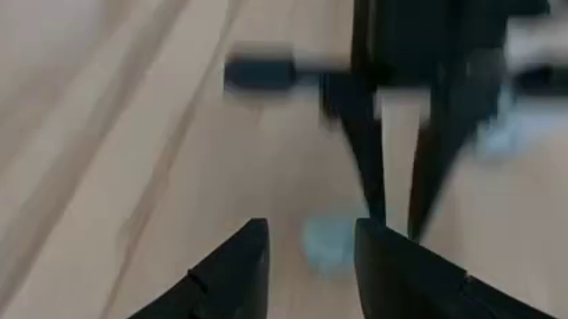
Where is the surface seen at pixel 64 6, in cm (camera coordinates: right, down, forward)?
(-18.6, -13.0, 37.3)

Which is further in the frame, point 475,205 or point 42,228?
point 475,205

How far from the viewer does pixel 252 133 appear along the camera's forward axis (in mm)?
310

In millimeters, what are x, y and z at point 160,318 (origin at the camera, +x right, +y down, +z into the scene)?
(-17, 21, 60)

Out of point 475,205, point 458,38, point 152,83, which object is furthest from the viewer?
point 152,83

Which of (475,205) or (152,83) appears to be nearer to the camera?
(475,205)

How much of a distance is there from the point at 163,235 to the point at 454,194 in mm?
189

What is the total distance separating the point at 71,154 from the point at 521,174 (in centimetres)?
30.5

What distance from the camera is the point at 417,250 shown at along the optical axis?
8.8 cm

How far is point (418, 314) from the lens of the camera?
0.236 feet

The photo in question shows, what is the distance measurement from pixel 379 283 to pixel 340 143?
0.764ft

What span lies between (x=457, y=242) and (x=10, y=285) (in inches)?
9.80

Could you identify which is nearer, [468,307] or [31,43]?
[468,307]

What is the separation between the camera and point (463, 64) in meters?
0.212

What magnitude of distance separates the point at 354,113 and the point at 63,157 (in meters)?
0.178

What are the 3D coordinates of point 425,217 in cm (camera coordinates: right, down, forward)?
(7.4, 3.0, 23.9)

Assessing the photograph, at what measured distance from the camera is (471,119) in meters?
0.221

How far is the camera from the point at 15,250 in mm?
230

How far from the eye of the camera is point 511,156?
0.335m

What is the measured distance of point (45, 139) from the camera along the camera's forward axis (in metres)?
0.278

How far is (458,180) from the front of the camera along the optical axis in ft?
1.018

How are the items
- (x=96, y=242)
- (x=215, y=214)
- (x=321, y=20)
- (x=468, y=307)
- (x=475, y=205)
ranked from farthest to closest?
(x=321, y=20) → (x=475, y=205) → (x=215, y=214) → (x=96, y=242) → (x=468, y=307)

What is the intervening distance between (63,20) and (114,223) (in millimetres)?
206
